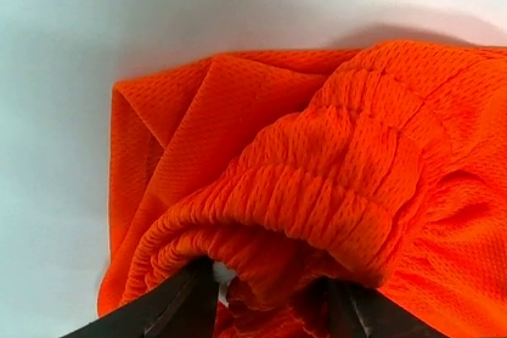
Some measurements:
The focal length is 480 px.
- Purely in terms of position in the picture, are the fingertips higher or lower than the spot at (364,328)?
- higher
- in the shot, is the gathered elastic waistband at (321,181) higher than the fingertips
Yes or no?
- yes
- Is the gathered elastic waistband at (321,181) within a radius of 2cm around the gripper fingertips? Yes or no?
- no
